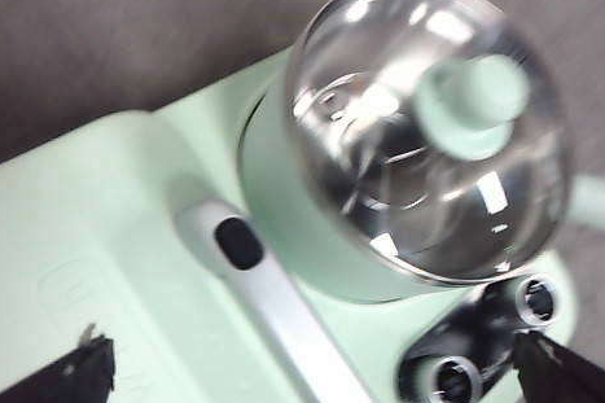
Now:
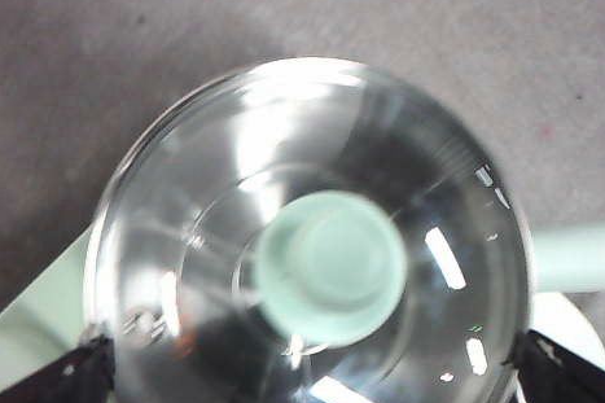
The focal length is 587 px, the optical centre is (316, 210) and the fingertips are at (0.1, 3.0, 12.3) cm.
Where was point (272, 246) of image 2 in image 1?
[433, 81]
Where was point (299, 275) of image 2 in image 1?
[458, 96]
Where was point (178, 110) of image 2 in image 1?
out of view
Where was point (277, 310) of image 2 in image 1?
[431, 118]
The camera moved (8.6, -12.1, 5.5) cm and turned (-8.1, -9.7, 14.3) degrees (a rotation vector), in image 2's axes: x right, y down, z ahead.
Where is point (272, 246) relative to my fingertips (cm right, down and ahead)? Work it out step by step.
Same point in image 1: (433, 81)
Lens distortion: small
Without the rotation = (433, 81) rotated by (8.1, 9.7, -14.3) degrees = (498, -58)
Parallax in y = -58 - 246 = -304 px
Pixels from centre = -58 - 210 = -268 px
Depth = (focal length * move down - pixels from centre * move ahead) / parallax = (587 * (-12.1) - (-268) * 5.5) / (-304) = (-7102.7 - (-1474)) / (-304) = -5628.7 / (-304) = 18.5 cm
Right of the camera = (x - centre x) * depth / focal length = (272 - 316) * 18.5 / 587 = -1.4 cm
Down from the camera = (y - centre y) * depth / focal length = (246 - 210) * 18.5 / 587 = 1.1 cm
Offset = (right, down, depth) - fingertips = (-1.4, 1.1, 18.5) - (0.1, 3.0, 12.3) = (-1.5, -1.9, 6.2) cm
Between the fingers? no
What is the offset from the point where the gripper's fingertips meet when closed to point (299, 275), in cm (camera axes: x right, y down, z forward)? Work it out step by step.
Same point in image 1: (458, 96)
Lens distortion: small
Without the rotation = (458, 96) rotated by (8.1, 9.7, -14.3) degrees = (529, -50)
Parallax in y = -50 - 275 = -325 px
Pixels from centre = -50 - 210 = -260 px
Depth = (focal length * move down - pixels from centre * move ahead) / parallax = (587 * (-12.1) - (-260) * 5.5) / (-325) = (-7102.7 - (-1430)) / (-325) = -5672.7 / (-325) = 17.5 cm
Right of the camera = (x - centre x) * depth / focal length = (299 - 316) * 17.5 / 587 = -0.5 cm
Down from the camera = (y - centre y) * depth / focal length = (275 - 210) * 17.5 / 587 = 1.9 cm
Offset = (right, down, depth) - fingertips = (-0.5, 1.9, 17.5) - (0.1, 3.0, 12.3) = (-0.6, -1.1, 5.2) cm
Between the fingers? no
